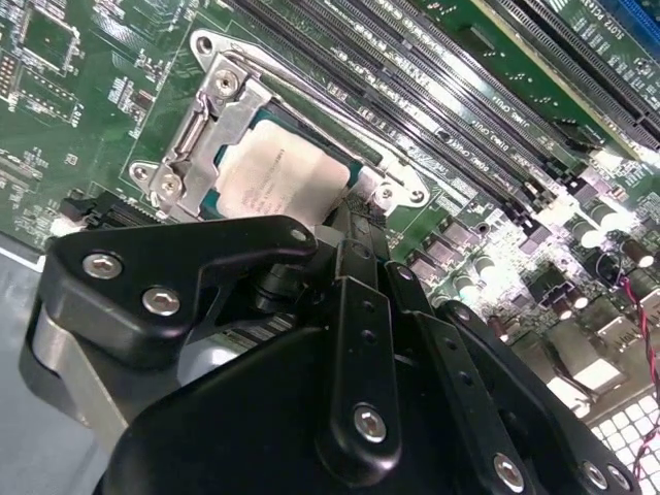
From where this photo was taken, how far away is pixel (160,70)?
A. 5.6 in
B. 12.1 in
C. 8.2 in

A. 5.6 in

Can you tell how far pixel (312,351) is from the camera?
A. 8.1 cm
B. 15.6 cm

A. 8.1 cm

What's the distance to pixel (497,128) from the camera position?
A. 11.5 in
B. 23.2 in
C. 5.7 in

C. 5.7 in

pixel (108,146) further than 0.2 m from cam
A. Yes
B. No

B. No

